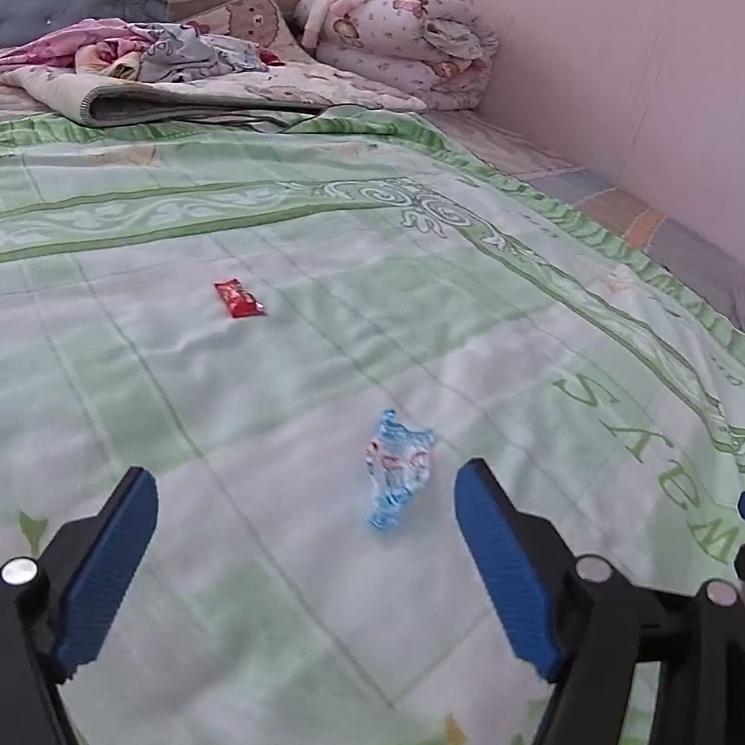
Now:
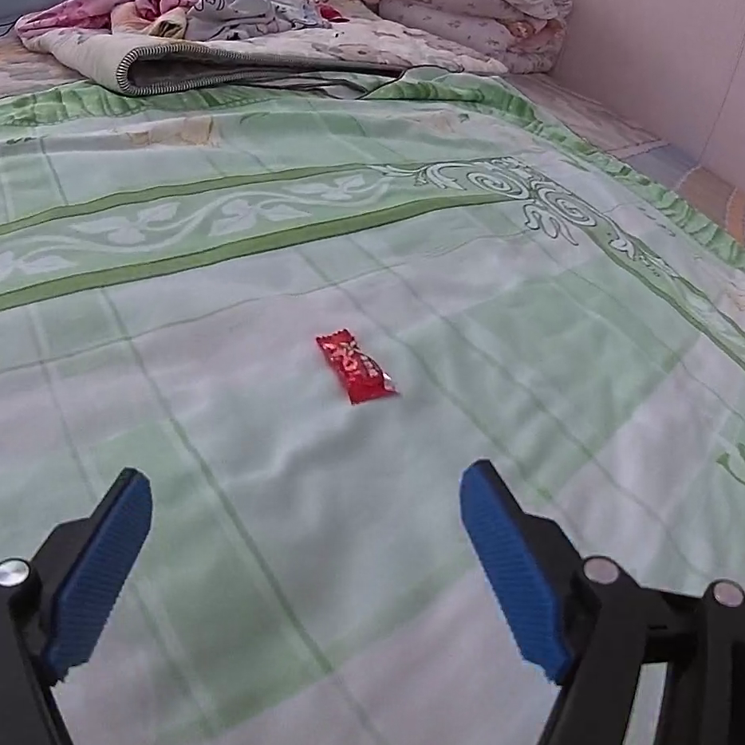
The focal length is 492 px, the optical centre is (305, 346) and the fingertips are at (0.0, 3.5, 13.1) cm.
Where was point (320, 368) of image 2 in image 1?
[215, 300]
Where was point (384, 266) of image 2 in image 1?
[273, 246]
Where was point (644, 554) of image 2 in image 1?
[457, 425]
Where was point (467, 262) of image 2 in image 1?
[340, 245]
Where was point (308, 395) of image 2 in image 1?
[204, 314]
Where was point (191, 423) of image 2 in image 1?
[124, 324]
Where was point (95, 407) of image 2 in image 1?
[63, 315]
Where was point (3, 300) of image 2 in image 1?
[0, 257]
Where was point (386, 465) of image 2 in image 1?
[253, 354]
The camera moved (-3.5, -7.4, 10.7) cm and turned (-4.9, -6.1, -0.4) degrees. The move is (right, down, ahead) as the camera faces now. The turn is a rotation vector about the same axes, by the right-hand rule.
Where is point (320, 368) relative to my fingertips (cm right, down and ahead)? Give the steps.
Same point in image 1: (215, 300)
Lens distortion: small
With the camera's turn undone = (215, 300) rotated by (4.9, 6.1, 0.4) degrees = (268, 258)
Disparity in y = 258 - 368 = -110 px
Pixels from centre = 258 - 346 = -88 px
Depth = (focal length · move down - pixels from centre · move ahead) / disparity = (492 · (-7.4) - (-88) · 10.7) / (-110) = (-3640.8 - (-941.6)) / (-110) = -2699.2 / (-110) = 24.5 cm
Right of the camera = (x - centre x) · depth / focal length = (320 - 305) · 24.5 / 492 = 0.7 cm
Down from the camera = (y - centre y) · depth / focal length = (368 - 346) · 24.5 / 492 = 1.1 cm
Offset = (right, down, depth) - fingertips = (0.7, 1.1, 24.5) - (0.0, 3.5, 13.1) = (0.7, -2.4, 11.4) cm
Between the fingers? no
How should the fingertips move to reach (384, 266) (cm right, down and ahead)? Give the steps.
Same point in image 1: (273, 246)
Lens distortion: small
With the camera's turn undone = (273, 246) rotated by (4.9, 6.1, 0.4) degrees = (326, 201)
Disparity in y = 201 - 266 = -65 px
Pixels from centre = 201 - 346 = -145 px
Depth = (focal length · move down - pixels from centre · move ahead) / disparity = (492 · (-7.4) - (-145) · 10.7) / (-65) = (-3640.8 - (-1551.5)) / (-65) = -2089.3 / (-65) = 32.1 cm
Right of the camera = (x - centre x) · depth / focal length = (384 - 305) · 32.1 / 492 = 5.2 cm
Down from the camera = (y - centre y) · depth / focal length = (266 - 346) · 32.1 / 492 = -5.2 cm
Offset = (right, down, depth) - fingertips = (5.2, -5.2, 32.1) - (0.0, 3.5, 13.1) = (5.2, -8.7, 19.0) cm
Between the fingers? no
